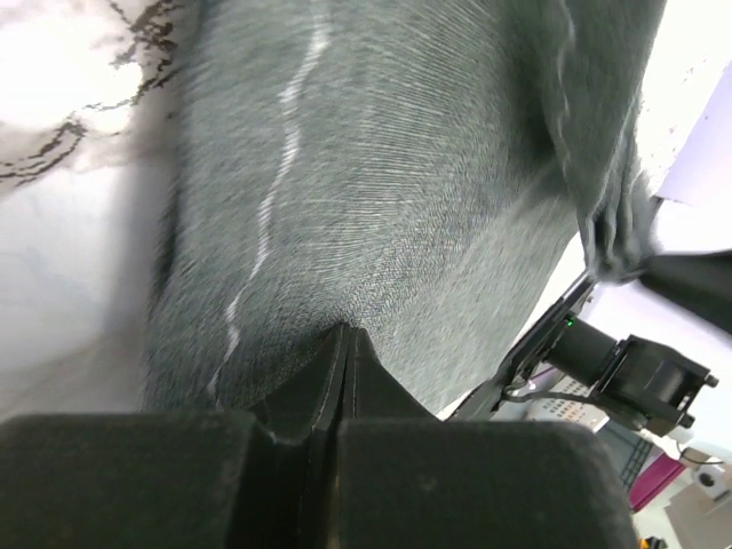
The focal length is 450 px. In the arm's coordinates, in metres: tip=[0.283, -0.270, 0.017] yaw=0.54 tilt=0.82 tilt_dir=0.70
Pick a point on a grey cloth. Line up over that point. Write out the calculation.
Grey cloth: at (395, 165)
Spot straight below the gripper: (349, 336)
Gap right in the picture ~ 0.020 m
Gap up in the picture ~ 0.056 m
Picture right, in the arm's axes = (cos(yaw), sin(yaw)) = (cos(0.54), sin(0.54)) = (0.858, 0.514)
Picture up, in the arm's axes = (-sin(yaw), cos(yaw)) = (-0.514, 0.858)
Move = gap right * picture right + gap up * picture up = 0.020 * (0.858, 0.514) + 0.056 * (-0.514, 0.858) = (-0.012, 0.058) m
New position = tip + move = (0.283, -0.270) + (-0.012, 0.058) = (0.271, -0.212) m
Distance to move = sqrt((-0.012)**2 + 0.058**2) = 0.059 m
Already lined up (within 0.02 m)? 0.059 >= 0.02, so no
